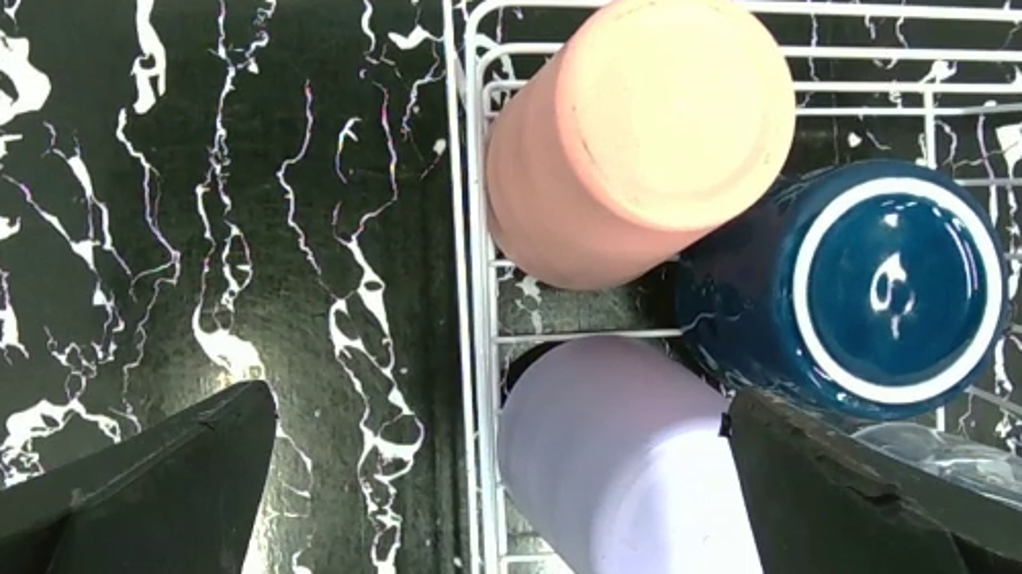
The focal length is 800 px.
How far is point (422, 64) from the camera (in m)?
0.340
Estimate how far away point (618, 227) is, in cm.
20.0
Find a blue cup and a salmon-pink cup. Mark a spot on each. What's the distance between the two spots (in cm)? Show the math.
Blue cup: pixel (849, 297), depth ≈ 24.4 cm
Salmon-pink cup: pixel (648, 133), depth ≈ 19.1 cm
Gap across the image ≈ 8.1 cm
Depth gap = 24.4 - 19.1 = 5.3 cm
Straight-line distance = √(gap across the image² + depth gap²) = √(8.1² + 5.3²) = 9.7 cm
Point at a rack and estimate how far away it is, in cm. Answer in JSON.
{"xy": [1004, 70], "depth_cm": 37.4}
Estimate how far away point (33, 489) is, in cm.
9.2
